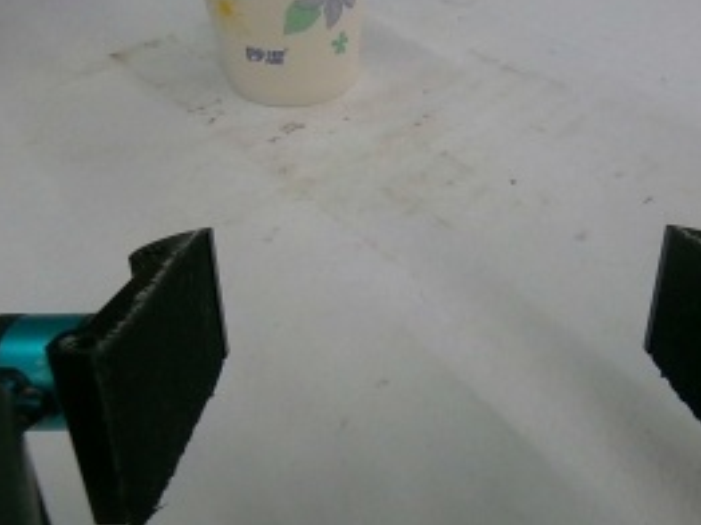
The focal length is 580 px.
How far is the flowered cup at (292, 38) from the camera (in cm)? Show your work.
True size ≈ 5.3 cm
Endpoints: (218, 38), (359, 38)
Size in pixels = 359 − 218 = 141 px
Depth = focal length × true size / size in pixels = 580 × 5.3 / 141 = 21.8 cm
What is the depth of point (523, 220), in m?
0.184
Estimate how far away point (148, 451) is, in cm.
8.0
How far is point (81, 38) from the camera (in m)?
0.262
